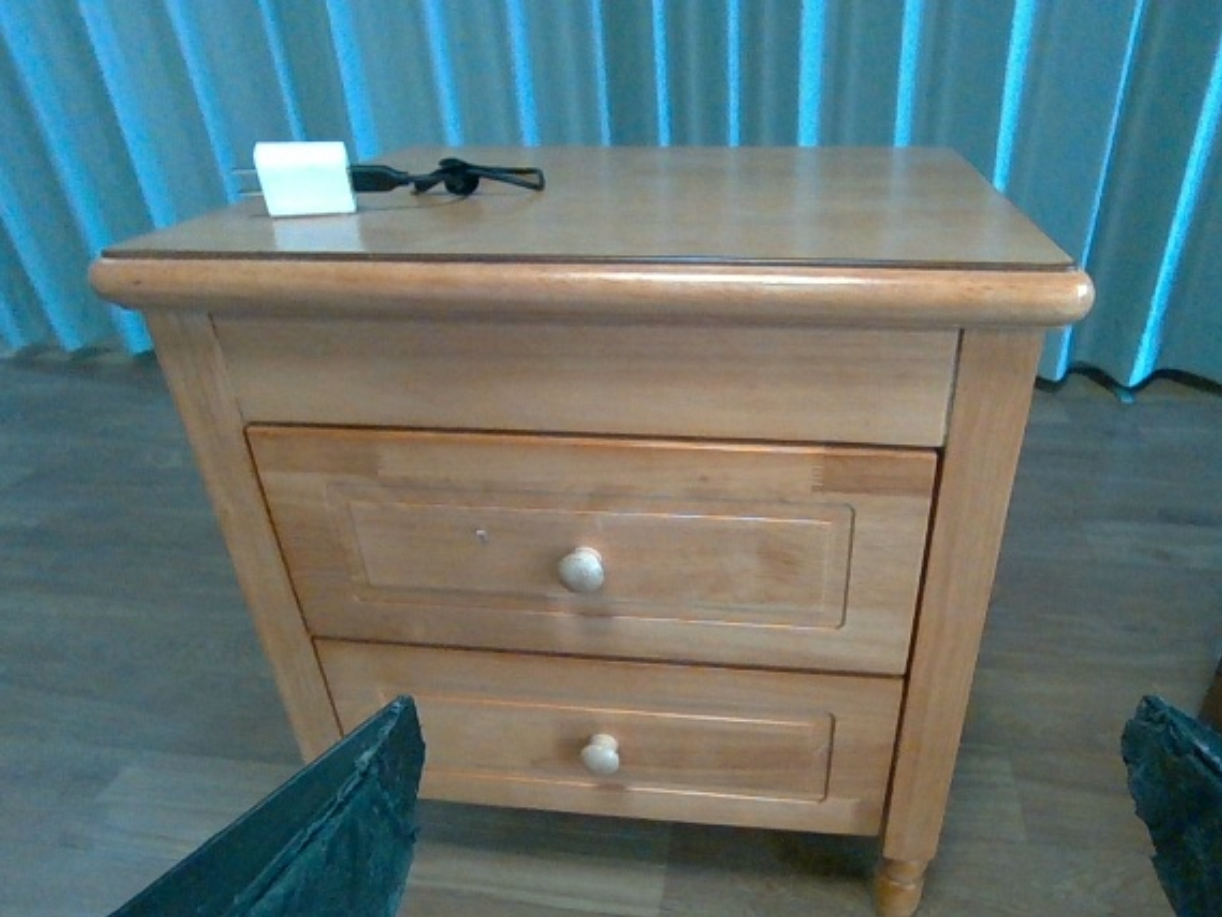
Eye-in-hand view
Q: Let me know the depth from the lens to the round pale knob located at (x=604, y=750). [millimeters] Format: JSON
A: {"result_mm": 547}
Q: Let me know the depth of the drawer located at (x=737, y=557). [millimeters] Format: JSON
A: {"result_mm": 471}
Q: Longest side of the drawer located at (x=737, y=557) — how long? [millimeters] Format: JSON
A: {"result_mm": 368}
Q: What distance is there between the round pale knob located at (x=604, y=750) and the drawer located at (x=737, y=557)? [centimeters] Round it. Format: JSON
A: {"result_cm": 17}
